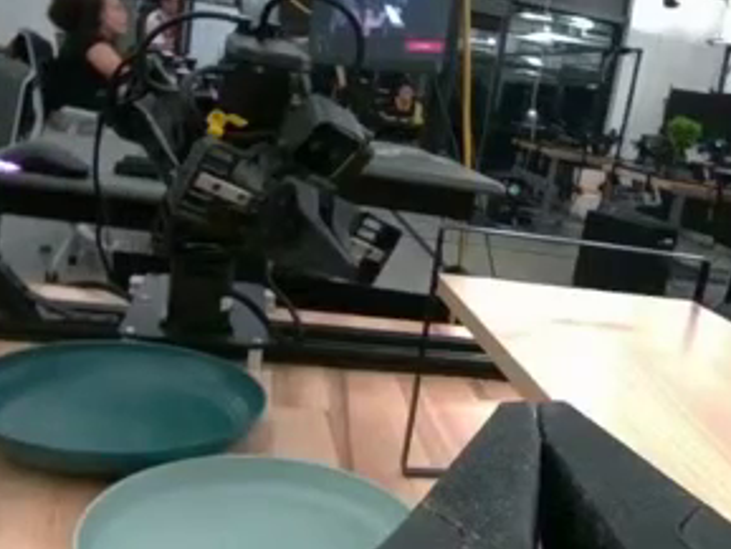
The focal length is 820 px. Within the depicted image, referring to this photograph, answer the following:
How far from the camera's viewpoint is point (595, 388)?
1.138 feet

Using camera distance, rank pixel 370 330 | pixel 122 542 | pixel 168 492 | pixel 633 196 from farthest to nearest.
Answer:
pixel 633 196 → pixel 370 330 → pixel 168 492 → pixel 122 542

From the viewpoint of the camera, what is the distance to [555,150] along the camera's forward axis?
453.4 centimetres

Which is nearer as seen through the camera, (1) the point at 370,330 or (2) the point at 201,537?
(2) the point at 201,537

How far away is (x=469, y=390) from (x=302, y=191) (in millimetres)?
285

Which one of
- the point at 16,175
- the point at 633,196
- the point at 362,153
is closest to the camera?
the point at 362,153

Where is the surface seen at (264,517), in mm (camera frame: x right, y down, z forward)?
(-59, 147, 505)

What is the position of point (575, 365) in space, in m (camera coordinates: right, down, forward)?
(0.099, 0.043, 0.377)

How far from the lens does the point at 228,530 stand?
1.600 ft

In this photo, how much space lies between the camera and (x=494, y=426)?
0.316ft

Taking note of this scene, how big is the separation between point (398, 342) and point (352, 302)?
129 mm

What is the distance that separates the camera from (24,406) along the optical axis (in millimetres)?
614

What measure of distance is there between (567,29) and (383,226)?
4538mm

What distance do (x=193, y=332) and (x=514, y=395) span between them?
303 millimetres

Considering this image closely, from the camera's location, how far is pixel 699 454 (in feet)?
0.956

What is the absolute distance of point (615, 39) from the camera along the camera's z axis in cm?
470.6

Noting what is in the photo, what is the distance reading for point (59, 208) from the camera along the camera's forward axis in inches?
48.47

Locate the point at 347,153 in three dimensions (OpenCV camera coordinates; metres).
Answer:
(-0.011, -0.091, 0.625)

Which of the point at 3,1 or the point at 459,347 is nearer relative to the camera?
the point at 459,347

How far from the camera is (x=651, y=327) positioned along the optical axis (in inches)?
18.80

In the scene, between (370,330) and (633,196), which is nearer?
(370,330)

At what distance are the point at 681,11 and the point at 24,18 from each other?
374.3 centimetres

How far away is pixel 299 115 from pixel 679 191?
3752 millimetres
